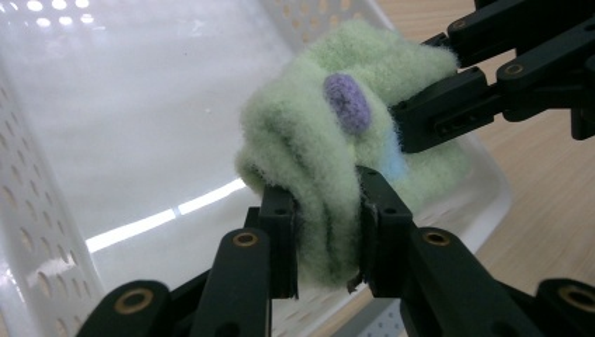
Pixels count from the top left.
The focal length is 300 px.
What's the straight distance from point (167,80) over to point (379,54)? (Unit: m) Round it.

approx 0.15 metres

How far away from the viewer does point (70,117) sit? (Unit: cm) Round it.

Approximately 18 centimetres.

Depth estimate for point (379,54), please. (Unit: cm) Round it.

12 centimetres from the camera.

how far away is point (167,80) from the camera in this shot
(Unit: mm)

It's 210 millimetres away.

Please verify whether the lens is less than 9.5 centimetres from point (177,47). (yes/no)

No.

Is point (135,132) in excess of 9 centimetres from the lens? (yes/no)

Yes.

